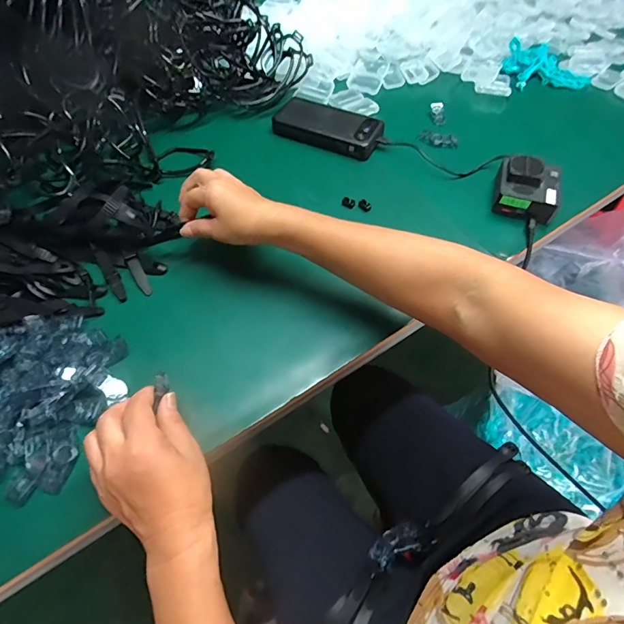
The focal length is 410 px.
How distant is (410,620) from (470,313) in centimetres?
29.7

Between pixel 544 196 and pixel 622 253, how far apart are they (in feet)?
2.76

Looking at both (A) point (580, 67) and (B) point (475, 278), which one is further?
(A) point (580, 67)

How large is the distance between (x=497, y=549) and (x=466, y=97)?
679 mm

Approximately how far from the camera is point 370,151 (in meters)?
0.58

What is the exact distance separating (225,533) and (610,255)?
1210 millimetres

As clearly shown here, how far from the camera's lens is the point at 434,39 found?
76.0 centimetres

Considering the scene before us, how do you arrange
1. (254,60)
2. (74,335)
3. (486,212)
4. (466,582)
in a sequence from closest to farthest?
(466,582) → (74,335) → (486,212) → (254,60)

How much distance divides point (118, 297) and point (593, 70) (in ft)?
2.78

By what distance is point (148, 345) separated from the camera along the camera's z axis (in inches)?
16.59

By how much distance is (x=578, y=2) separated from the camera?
853mm

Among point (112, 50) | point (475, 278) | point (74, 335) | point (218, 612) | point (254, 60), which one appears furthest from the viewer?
point (254, 60)

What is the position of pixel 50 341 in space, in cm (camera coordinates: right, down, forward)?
(-26.1, 3.0, 40.8)

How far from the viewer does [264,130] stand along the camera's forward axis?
2.065 feet

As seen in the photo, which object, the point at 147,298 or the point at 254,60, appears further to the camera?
the point at 254,60

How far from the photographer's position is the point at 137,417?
12.15 inches

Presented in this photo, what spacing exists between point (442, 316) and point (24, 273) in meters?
0.44

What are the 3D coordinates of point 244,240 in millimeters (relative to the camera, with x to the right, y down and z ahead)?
(-68, -72, 412)

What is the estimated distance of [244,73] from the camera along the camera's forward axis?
0.67 m

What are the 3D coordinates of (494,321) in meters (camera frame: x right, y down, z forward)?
(0.139, 0.008, 0.311)

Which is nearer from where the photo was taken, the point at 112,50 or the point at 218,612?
the point at 218,612

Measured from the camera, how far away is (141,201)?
536mm

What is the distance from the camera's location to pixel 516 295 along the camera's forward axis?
0.30 metres
